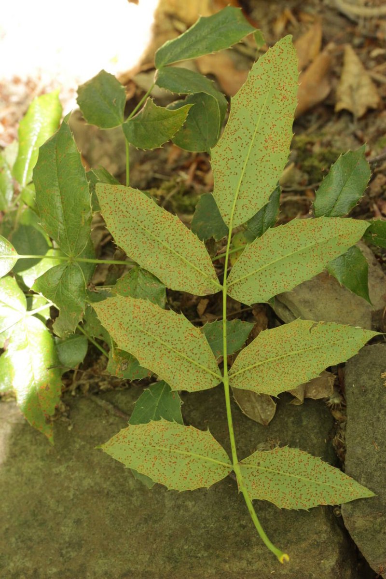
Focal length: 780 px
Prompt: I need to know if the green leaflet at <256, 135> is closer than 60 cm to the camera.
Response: Yes

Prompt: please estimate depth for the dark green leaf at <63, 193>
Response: 31.7 cm

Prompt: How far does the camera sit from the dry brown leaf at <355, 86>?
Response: 45.8 cm

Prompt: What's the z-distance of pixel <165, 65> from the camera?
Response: 35.1 cm

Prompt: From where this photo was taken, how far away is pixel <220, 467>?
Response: 30.0 cm

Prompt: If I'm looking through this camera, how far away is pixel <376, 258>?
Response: 36.0 cm

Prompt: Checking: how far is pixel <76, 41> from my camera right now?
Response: 50.2 cm

